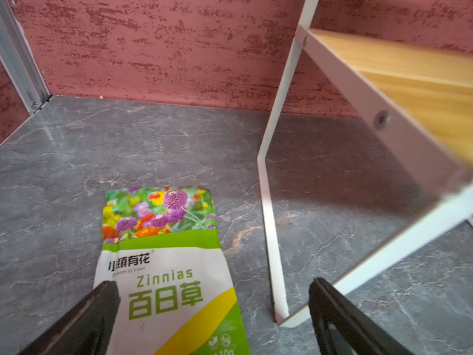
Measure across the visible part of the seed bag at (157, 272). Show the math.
Physical size ≈ 11.5 cm
Endpoints: (95, 274), (228, 270)
Size in pixels = sqrt((228 - 95)^2 + (274 - 270)^2) = 133 px
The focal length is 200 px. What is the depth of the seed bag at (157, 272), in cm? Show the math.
Distance from the camera = focal length * physical size / size in pixels = 200 * 11.5 / 133 = 17.3 cm
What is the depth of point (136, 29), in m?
0.344
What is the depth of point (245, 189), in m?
0.263
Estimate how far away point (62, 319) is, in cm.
7.0
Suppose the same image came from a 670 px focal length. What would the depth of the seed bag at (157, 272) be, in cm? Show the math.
Distance from the camera = focal length * physical size / size in pixels = 670 * 11.5 / 133 = 57.9 cm
